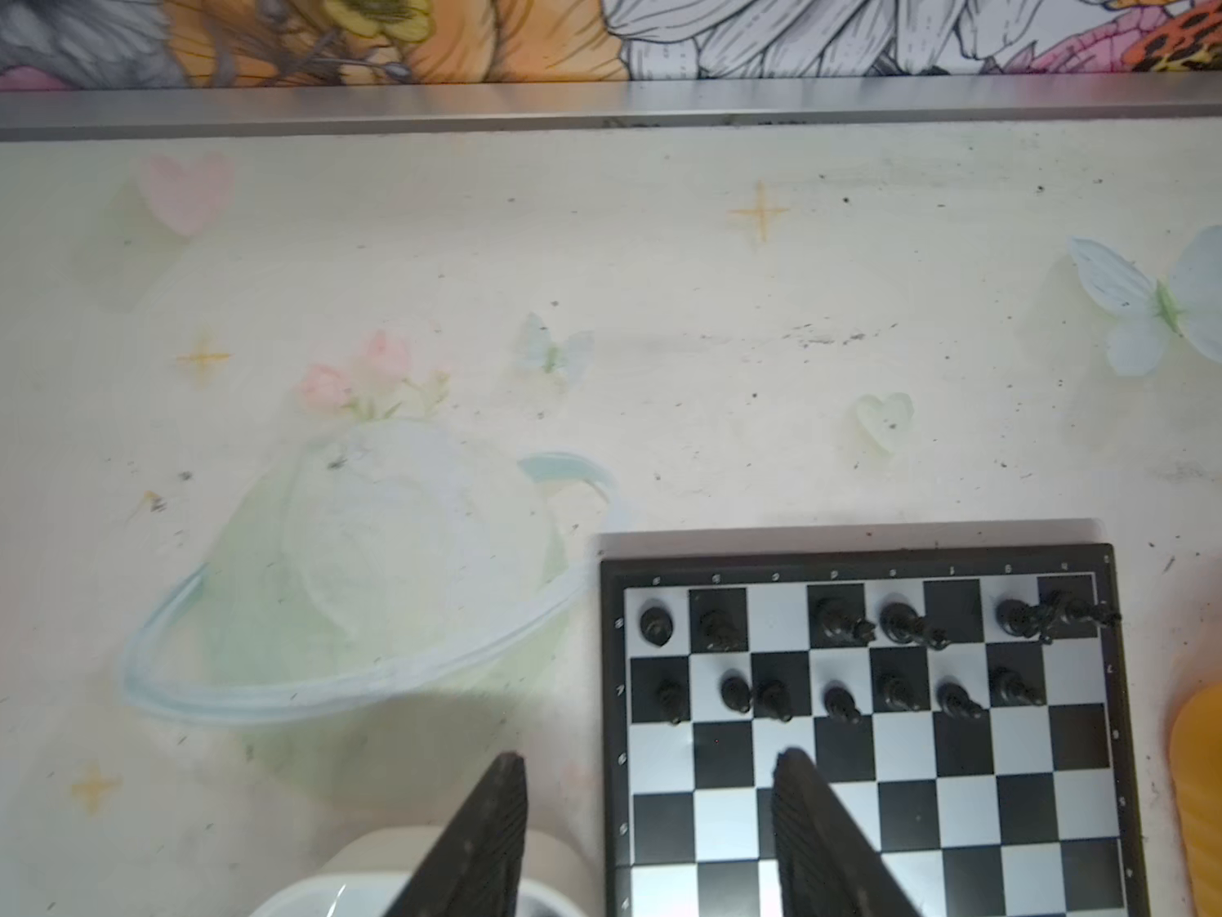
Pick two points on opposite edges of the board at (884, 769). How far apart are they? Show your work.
Actual span ≈ 27.9 cm
Endpoints: (605, 778), (1133, 762)
Apparent span = √((1133 - 605)² + (778 - 762)²) = 528 px
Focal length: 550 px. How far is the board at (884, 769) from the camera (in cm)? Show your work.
Depth = focal length · actual span / apparent span = 550 · 27.9 / 528 = 29.1 cm
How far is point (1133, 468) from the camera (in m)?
0.324
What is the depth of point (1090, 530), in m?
0.320
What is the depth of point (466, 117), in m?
0.335
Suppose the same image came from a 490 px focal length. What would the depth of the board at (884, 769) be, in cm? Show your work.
Depth = focal length · actual span / apparent span = 490 · 27.9 / 528 = 25.9 cm
